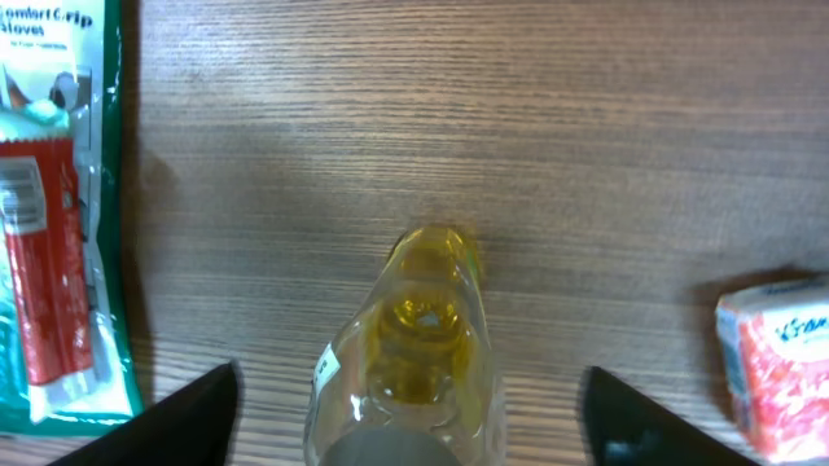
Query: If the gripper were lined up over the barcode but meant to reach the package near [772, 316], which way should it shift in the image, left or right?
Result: right
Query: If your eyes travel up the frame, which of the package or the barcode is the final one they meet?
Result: the barcode
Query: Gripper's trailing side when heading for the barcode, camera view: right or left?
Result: right
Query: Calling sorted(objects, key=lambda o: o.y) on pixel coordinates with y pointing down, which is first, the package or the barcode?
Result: the barcode
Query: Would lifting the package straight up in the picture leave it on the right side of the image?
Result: yes
